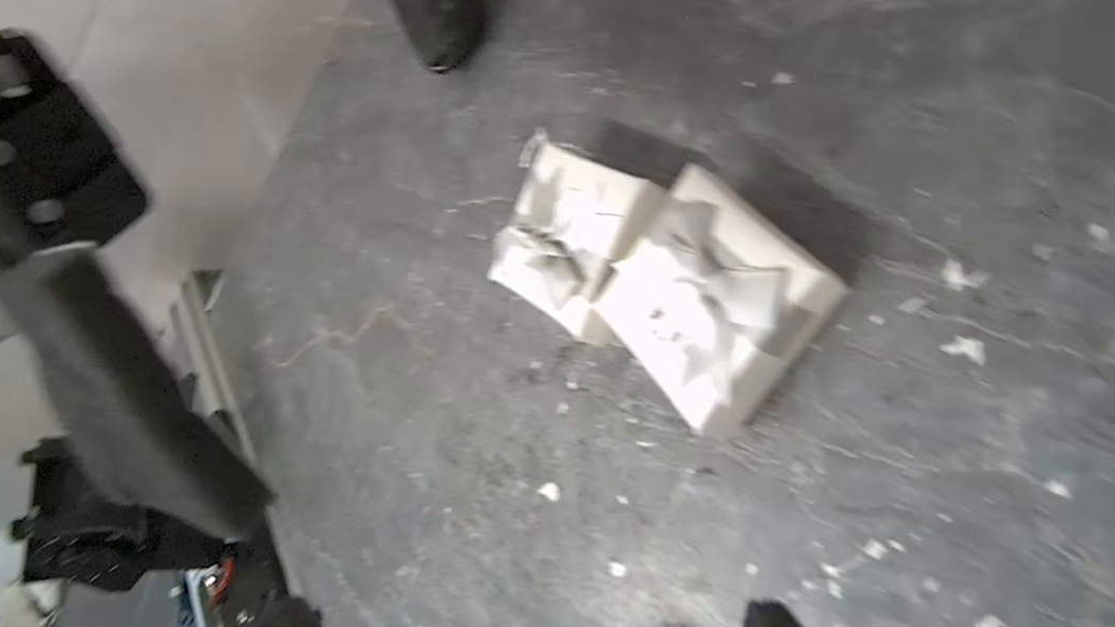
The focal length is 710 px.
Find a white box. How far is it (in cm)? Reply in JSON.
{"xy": [749, 248], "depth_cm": 26.8}
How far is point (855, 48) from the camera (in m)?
0.30
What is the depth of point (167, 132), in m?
0.72
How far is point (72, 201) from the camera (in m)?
0.24
